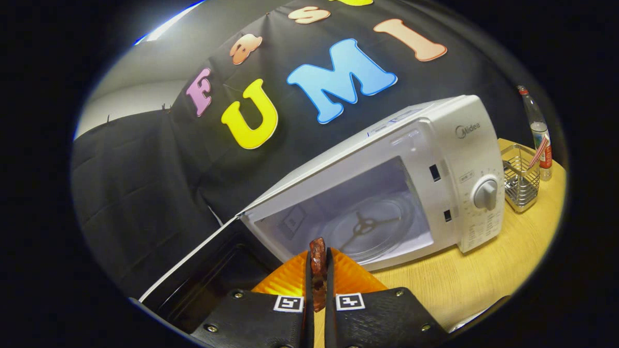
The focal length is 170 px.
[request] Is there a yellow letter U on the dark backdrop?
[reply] Yes, a yellow letter U is on the dark backdrop.
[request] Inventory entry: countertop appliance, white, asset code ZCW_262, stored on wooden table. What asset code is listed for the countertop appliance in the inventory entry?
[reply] The asset code listed is ZCW_262.
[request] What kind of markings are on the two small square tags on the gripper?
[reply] They have black and white blocky marker patterns.
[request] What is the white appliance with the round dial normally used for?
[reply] Heating food
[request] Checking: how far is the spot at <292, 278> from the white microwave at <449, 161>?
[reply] ~0.169 m.
